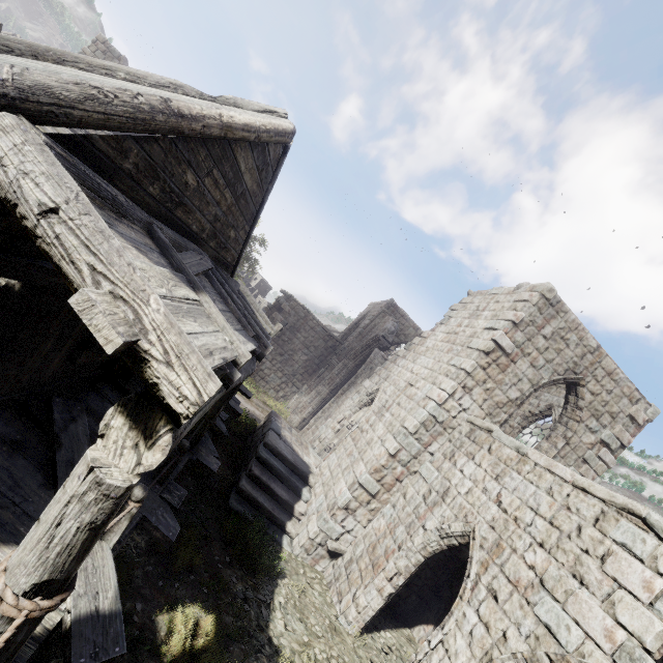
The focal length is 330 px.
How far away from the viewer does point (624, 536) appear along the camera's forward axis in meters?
5.14

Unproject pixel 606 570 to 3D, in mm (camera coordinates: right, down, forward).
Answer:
(4132, 3587, 4980)

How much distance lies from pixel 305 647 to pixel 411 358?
9.59 metres

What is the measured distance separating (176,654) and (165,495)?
6.56ft

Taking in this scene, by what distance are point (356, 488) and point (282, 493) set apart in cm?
248

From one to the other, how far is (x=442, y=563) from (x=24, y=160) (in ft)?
41.9

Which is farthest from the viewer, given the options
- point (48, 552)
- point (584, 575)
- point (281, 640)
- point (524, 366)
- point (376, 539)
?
point (524, 366)

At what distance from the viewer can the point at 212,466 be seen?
6922 mm

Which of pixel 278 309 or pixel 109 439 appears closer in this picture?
pixel 109 439

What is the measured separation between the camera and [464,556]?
10.3 meters

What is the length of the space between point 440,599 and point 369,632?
290cm

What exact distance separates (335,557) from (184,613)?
19.4 feet

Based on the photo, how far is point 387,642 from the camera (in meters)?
8.46

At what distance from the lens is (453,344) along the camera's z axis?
11.8 metres

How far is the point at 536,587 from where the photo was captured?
5527 millimetres

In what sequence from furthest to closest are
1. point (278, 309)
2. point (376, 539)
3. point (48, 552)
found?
point (278, 309), point (376, 539), point (48, 552)

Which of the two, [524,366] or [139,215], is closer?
[139,215]

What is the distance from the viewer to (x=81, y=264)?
2.28 m

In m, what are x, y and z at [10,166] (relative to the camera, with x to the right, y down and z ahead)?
(-2.15, -1.11, 2.22)

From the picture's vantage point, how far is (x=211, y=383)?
8.28 ft

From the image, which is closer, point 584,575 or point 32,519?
point 32,519

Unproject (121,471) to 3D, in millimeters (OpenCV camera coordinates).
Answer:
(-1565, 1047, 2473)

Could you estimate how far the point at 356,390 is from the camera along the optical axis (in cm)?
1569
